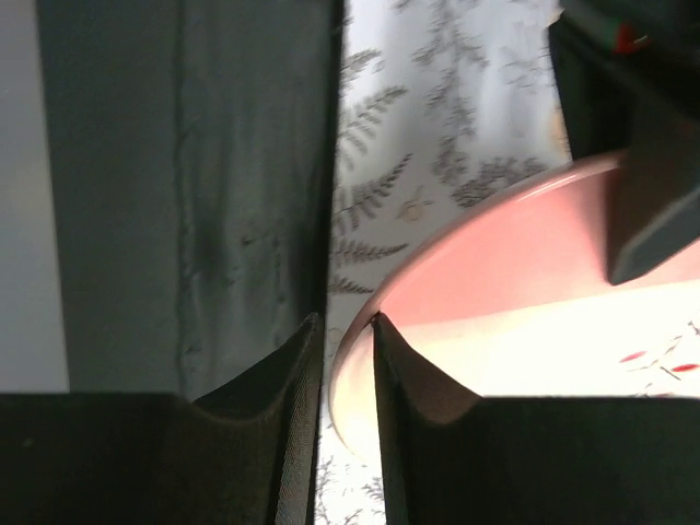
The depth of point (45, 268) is 19 centimeters.
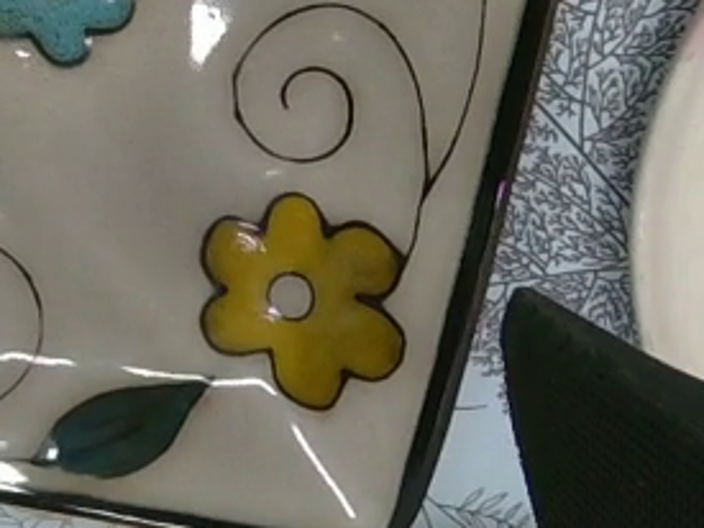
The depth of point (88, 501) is 24 centimeters.
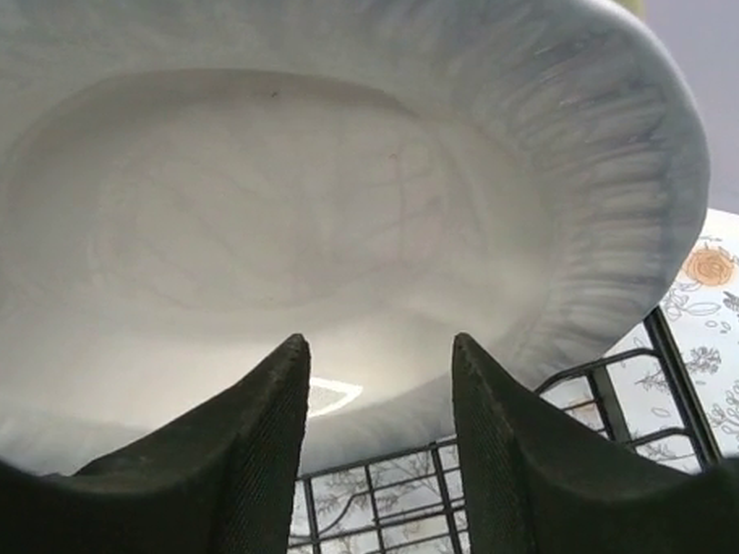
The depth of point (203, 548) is 6 centimeters.
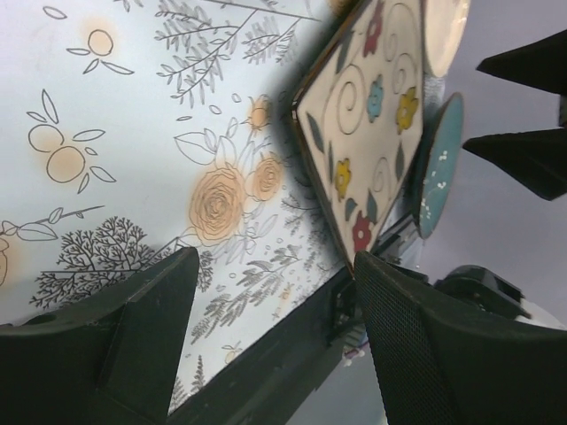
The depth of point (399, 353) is 10 centimeters.
